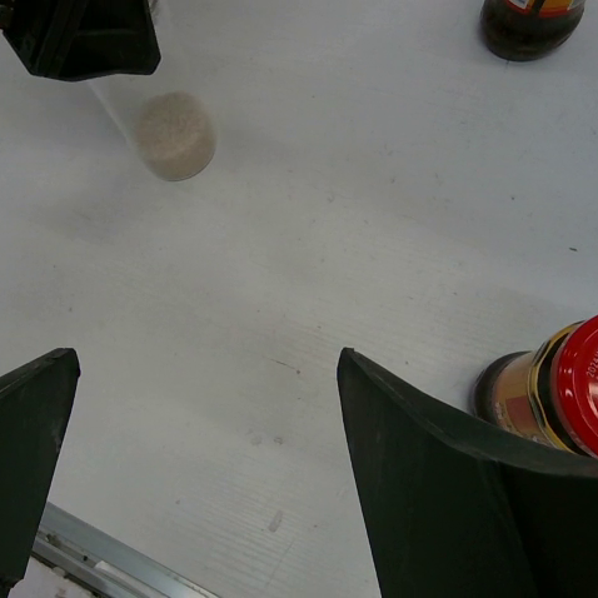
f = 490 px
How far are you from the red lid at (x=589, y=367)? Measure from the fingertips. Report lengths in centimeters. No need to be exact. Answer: 15 cm
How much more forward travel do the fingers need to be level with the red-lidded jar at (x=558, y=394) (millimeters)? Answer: 11 mm
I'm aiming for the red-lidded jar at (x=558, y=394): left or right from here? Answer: Right
